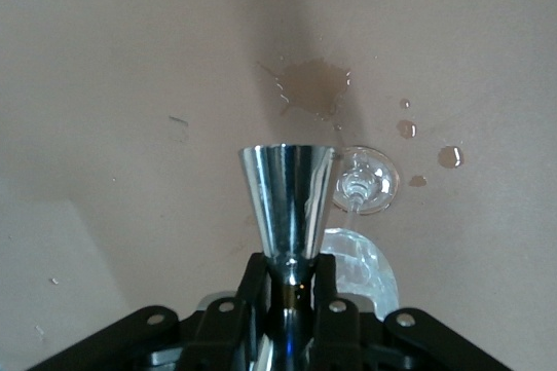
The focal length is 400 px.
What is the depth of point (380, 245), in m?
0.383
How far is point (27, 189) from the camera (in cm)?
45.6
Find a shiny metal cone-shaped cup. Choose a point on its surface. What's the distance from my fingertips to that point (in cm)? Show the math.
Where the fingertips would meet: at (291, 292), depth ≈ 16.4 cm
Shiny metal cone-shaped cup: at (291, 178), depth ≈ 13.5 cm
Ahead = object depth - fingertip depth = 13.5 - 16.4 = -2.9 cm
Right of the fingertips ≈ 0.2 cm
Down from the fingertips ≈ -5.0 cm
Distance = √(ahead² + right² + down²) = √((-2.9)² + 0.2² + (-5.0)²) = 5.8 cm
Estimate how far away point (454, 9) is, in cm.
28.4
